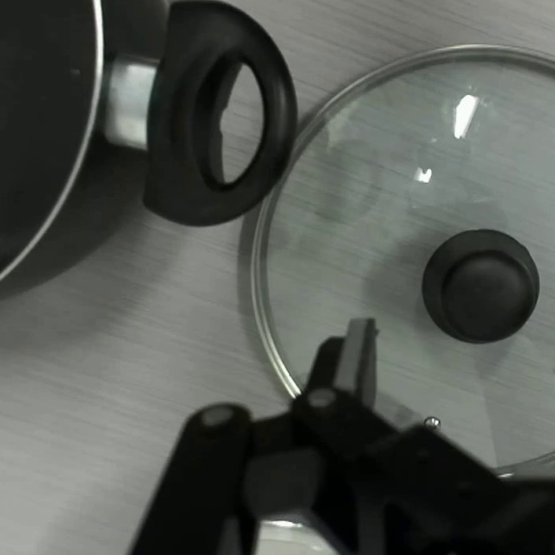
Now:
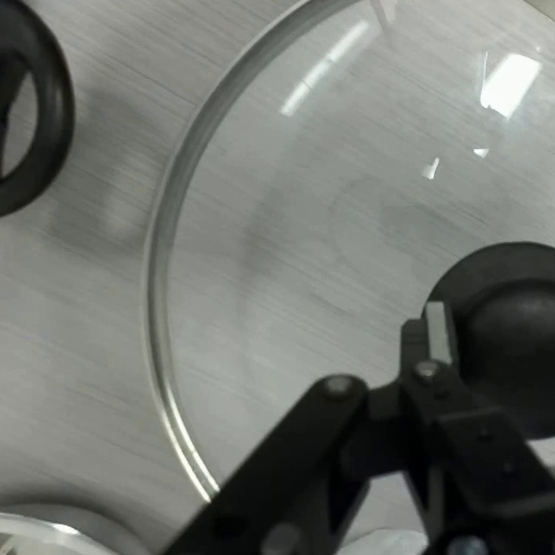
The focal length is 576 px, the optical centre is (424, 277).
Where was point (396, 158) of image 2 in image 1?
[553, 113]
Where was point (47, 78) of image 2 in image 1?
[272, 71]
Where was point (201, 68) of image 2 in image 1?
[350, 62]
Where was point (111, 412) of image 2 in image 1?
hidden
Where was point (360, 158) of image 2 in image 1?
[516, 120]
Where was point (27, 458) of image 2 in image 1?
hidden
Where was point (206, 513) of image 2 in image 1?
on the gripper
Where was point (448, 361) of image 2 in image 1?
on the gripper
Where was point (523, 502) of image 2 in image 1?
on the gripper
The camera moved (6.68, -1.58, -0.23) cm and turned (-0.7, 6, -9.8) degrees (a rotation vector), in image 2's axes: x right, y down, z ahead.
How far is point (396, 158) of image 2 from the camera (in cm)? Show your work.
In image 1: (553, 113)
Lens distortion: small
With the camera's turn undone = (553, 113) rotated by (0.7, -6, 9.8) degrees = (517, 128)
Parallax in x = 517 − 396 = 121 px
Pixels from centre = 517 − 424 = 93 px
Depth = (focal length × move right − pixels from centre × move ahead) ÷ parallax = (576 × 6.68 − 93 × (-0.23)) ÷ 121 = (3847.68 − (-21.39)) ÷ 121 = 3869.07 ÷ 121 = 32.0 cm
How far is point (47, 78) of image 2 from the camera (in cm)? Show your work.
In image 1: (272, 71)
Lens distortion: small
With the camera's turn undone = (272, 71) rotated by (0.7, -6, 9.8) degrees = (245, 28)
Parallax in x = 245 − 47 = 198 px
Pixels from centre = 245 − 424 = -179 px
Depth = (focal length × move right − pixels from centre × move ahead) ÷ parallax = (576 × 6.68 − (-179) × (-0.23)) ÷ 198 = (3847.68 − 41.17) ÷ 198 = 3806.51 ÷ 198 = 19.2 cm
